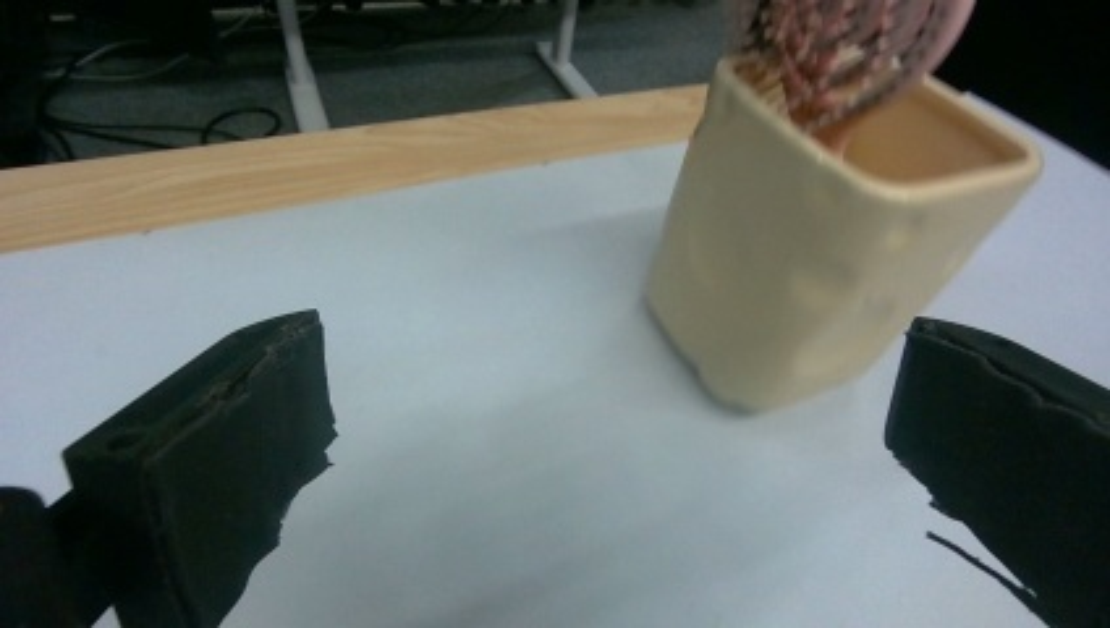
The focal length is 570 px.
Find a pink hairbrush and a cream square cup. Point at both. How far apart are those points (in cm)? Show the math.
Pink hairbrush: at (831, 53), depth: about 16.7 cm
Cream square cup: at (818, 242), depth: about 16.0 cm
Gap across the image: about 5.7 cm
Depth gap = 16.7 - 16.0 = 0.7 cm
Distance = sqrt(gap across the image^2 + depth gap^2) = sqrt(5.7^2 + 0.7^2) = 5.7 cm
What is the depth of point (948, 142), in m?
0.193
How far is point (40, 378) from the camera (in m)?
0.197
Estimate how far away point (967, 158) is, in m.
0.188
